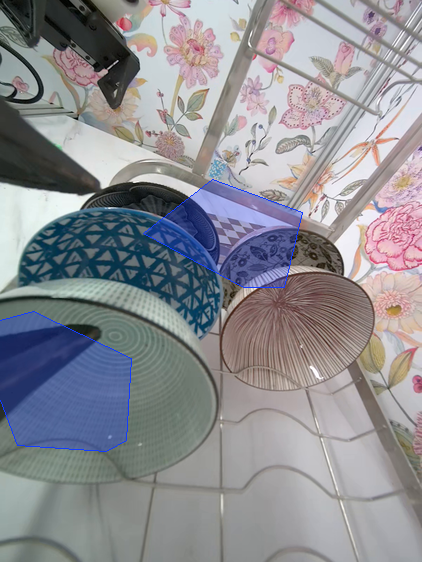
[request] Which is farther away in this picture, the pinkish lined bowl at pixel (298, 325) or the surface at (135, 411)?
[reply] pinkish lined bowl at pixel (298, 325)
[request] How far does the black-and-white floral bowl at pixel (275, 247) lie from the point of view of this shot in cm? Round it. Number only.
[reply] 26
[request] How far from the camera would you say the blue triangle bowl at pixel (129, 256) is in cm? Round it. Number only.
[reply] 14
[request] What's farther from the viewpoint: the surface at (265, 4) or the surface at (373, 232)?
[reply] surface at (373, 232)
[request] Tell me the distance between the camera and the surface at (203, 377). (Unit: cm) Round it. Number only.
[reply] 11
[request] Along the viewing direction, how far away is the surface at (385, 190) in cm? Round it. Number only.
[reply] 47
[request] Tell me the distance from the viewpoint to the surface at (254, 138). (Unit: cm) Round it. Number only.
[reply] 72
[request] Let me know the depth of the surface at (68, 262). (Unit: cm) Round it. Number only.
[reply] 14
